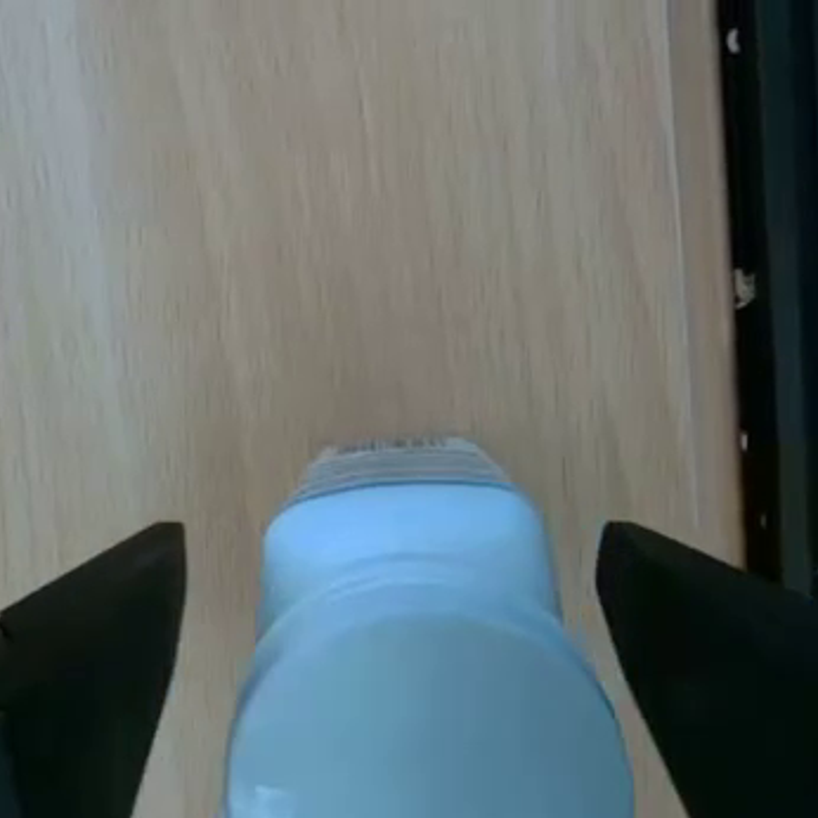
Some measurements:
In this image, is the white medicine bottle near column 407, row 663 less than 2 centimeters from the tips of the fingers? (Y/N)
N.

